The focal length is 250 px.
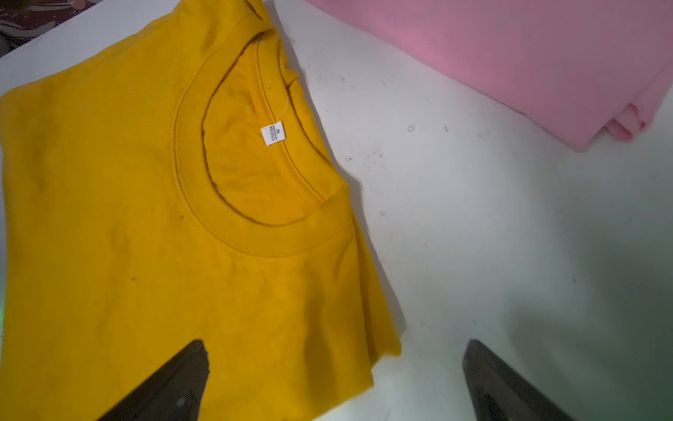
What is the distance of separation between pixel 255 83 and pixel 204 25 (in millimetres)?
74

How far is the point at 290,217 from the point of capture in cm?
16.2

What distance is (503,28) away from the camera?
17.4cm

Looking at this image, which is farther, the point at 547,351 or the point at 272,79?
the point at 272,79

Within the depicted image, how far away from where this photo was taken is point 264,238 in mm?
160

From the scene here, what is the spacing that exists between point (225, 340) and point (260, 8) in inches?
8.96

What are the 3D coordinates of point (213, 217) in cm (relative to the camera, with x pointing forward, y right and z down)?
(16.8, -8.2, 0.4)

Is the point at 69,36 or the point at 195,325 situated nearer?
the point at 195,325

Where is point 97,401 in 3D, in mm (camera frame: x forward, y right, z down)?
(154, -146, 108)

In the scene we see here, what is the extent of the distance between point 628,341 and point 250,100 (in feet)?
0.849

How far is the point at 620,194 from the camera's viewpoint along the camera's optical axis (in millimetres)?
147

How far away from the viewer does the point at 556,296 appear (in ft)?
0.460

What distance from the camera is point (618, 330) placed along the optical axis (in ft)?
0.439

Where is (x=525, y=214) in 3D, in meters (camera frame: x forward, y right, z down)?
(0.151, 0.111, 0.002)

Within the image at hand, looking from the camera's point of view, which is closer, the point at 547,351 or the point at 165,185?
the point at 547,351

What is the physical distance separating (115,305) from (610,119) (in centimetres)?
32.0

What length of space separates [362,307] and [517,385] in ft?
0.250

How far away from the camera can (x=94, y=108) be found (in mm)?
208

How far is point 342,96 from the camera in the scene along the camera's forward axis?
0.182 meters

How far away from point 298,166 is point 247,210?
4.3 cm

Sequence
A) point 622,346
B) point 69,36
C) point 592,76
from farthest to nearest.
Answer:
point 69,36 → point 592,76 → point 622,346

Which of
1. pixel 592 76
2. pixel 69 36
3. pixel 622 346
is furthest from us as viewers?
pixel 69 36

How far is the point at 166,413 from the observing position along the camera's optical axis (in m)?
0.075
